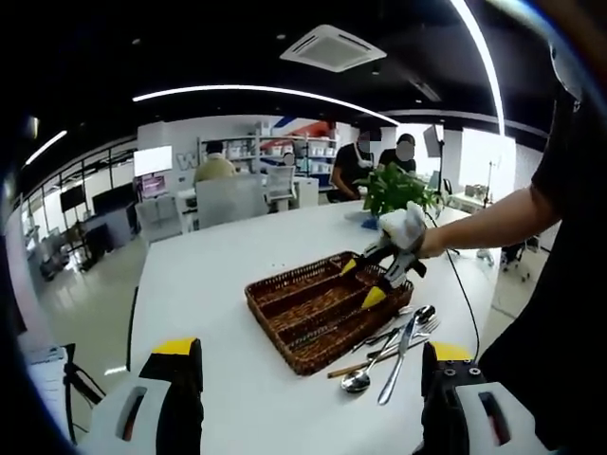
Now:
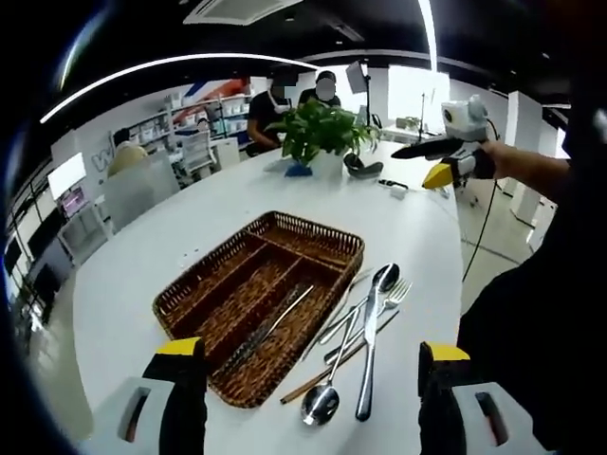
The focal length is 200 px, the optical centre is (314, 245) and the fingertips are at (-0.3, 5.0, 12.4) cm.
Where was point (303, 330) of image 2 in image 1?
[355, 334]
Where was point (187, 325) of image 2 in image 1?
[271, 310]
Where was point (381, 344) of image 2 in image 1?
[409, 357]
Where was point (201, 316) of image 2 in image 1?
[283, 307]
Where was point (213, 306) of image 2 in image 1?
[293, 304]
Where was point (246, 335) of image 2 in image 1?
[315, 327]
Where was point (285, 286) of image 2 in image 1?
[349, 303]
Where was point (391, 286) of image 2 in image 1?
[426, 320]
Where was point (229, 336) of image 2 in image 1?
[300, 325]
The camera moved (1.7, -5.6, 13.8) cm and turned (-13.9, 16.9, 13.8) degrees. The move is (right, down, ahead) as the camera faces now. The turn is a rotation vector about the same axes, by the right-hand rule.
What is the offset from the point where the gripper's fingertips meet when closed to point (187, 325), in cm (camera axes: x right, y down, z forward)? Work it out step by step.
In image 1: (271, 310)
Lens distortion: too large to triangulate
Depth ≈ 26.2 cm
Right of the camera ≈ -20.9 cm
Down from the camera ≈ 13.3 cm
Offset = (right, down, depth) − fingertips = (-20.9, 13.3, 26.2) − (-0.3, 5.0, 12.4) = (-20.6, 8.3, 13.8) cm
Between the fingers? no
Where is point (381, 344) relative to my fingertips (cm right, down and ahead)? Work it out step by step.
In image 1: (409, 357)
Lens distortion: too large to triangulate
Depth ≈ 26.3 cm
Right of the camera ≈ 10.1 cm
Down from the camera ≈ 15.0 cm
Offset = (right, down, depth) − fingertips = (10.1, 15.0, 26.3) − (-0.3, 5.0, 12.4) = (10.4, 10.0, 13.9) cm
Between the fingers? no
